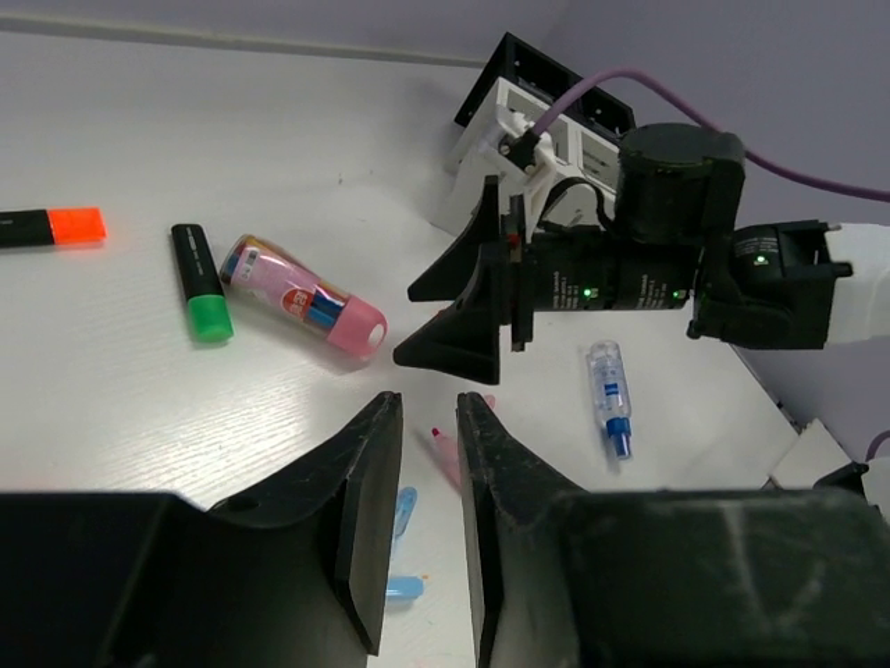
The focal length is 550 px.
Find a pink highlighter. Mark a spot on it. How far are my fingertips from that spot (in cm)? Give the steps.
Where the fingertips would meet: pixel (427, 401), depth: about 14.9 cm
Pink highlighter: pixel (257, 267), depth: about 40.0 cm
Forward = object depth - fingertip depth = 40.0 - 14.9 = 25.1 cm
Right of the fingertips: about -13.5 cm
Down from the fingertips: about -7.1 cm
Straight-line distance = sqrt(forward^2 + right^2 + down^2) = sqrt(25.1^2 + (-13.5)^2 + (-7.1)^2) = 29.4 cm
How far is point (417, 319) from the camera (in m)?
0.50
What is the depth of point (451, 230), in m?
0.58
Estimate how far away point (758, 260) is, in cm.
33.0
